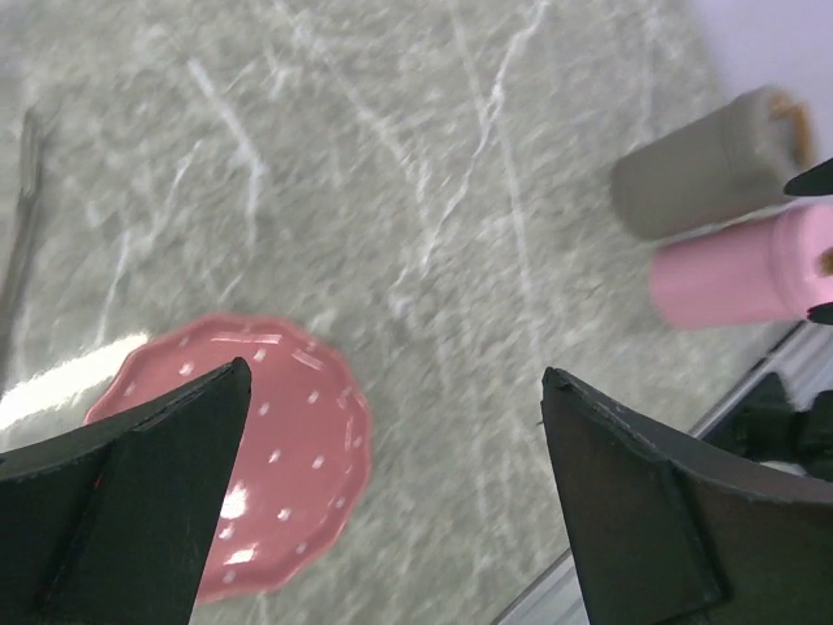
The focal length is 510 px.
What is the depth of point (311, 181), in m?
0.426
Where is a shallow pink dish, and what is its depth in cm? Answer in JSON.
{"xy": [302, 469], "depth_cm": 38.7}
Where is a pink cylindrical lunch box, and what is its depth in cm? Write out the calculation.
Position in the image: (752, 272)
Edge pixels: (739, 224), (747, 321)
Apparent size = sqrt((747 - 739)^2 + (321 - 224)^2) = 97 px
True size ≈ 9.7 cm
Depth = focal length * true size / apparent size = 510 * 9.7 / 97 = 51.0 cm
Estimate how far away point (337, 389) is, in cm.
40.2
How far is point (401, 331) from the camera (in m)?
0.445
